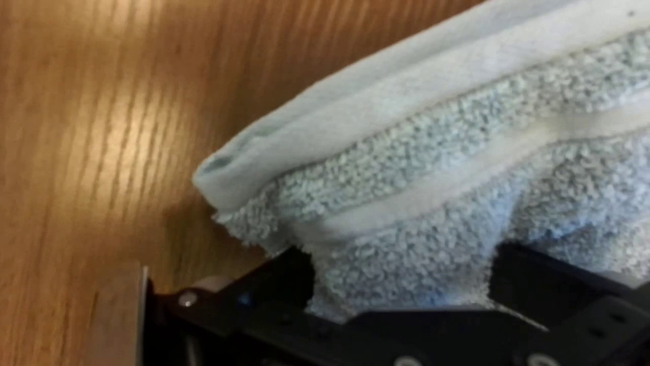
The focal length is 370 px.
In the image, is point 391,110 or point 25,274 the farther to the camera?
point 25,274

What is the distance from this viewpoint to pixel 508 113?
10.8cm

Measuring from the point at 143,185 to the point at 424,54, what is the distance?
0.318ft

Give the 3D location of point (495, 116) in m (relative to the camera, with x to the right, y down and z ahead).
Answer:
(0.049, -0.020, 0.107)

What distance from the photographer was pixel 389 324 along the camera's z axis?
89 millimetres

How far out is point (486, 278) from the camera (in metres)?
0.127

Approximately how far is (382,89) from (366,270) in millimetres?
56

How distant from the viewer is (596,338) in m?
0.074

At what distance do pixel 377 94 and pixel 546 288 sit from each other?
76 mm

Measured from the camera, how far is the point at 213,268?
136mm

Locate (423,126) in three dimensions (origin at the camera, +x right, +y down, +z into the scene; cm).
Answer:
(2.8, -1.6, 10.6)

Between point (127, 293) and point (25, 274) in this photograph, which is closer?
point (127, 293)

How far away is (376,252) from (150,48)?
91 mm

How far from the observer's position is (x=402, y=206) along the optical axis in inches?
4.38

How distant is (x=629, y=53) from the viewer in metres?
0.101

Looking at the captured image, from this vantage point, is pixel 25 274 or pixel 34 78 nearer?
pixel 34 78

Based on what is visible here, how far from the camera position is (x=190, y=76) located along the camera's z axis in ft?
0.370

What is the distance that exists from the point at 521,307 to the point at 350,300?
0.054 m

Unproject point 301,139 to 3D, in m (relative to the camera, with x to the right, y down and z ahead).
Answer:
(-0.007, -0.013, 0.107)

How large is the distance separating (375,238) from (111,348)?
7.2 cm

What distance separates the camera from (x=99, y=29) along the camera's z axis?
0.106 metres
